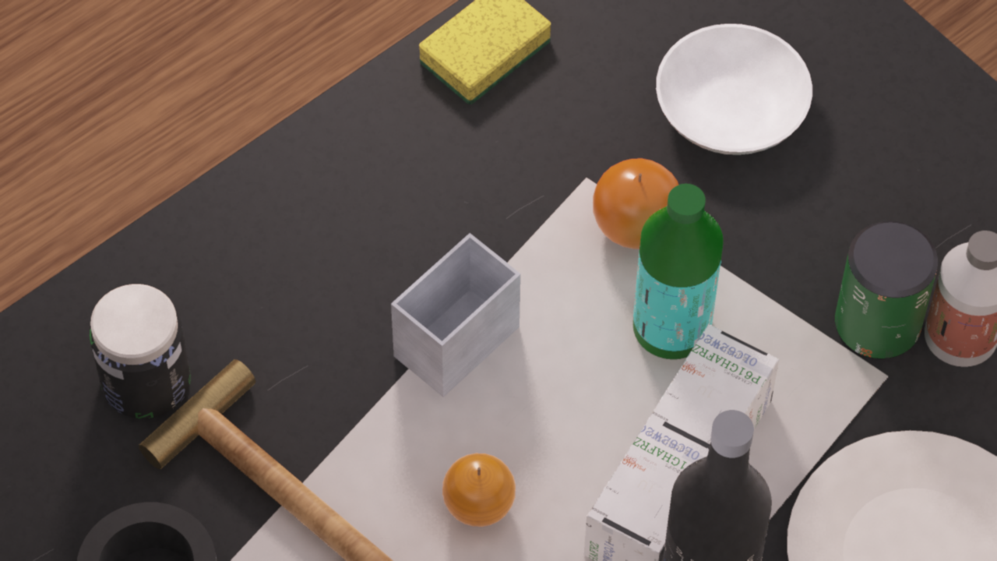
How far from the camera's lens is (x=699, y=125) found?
2521 millimetres

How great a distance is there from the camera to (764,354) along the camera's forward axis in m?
2.318

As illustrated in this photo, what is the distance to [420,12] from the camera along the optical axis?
3608mm

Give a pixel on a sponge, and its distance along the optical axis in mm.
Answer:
(484, 45), 2535 mm

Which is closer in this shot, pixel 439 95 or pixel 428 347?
pixel 428 347

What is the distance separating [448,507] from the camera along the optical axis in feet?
7.528

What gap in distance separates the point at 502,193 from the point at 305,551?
0.385m

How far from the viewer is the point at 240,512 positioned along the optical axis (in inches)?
91.54

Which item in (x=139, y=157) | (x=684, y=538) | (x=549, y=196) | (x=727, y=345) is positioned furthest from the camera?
(x=139, y=157)

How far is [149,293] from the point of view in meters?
2.311

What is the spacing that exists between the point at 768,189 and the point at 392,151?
0.334m

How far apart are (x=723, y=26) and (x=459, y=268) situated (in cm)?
35.6

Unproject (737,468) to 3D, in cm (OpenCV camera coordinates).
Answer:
(17.3, 13.6, 204.8)

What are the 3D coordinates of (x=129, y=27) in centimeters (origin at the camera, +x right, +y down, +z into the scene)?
(-46.9, -32.2, 359.4)

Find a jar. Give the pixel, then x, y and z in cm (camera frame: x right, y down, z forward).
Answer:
(139, 351), at (-29.0, 5.8, 228.2)

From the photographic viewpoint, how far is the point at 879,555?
2303mm

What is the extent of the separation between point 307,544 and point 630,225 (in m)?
0.388

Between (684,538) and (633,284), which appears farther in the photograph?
(633,284)

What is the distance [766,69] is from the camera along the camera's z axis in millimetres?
2544
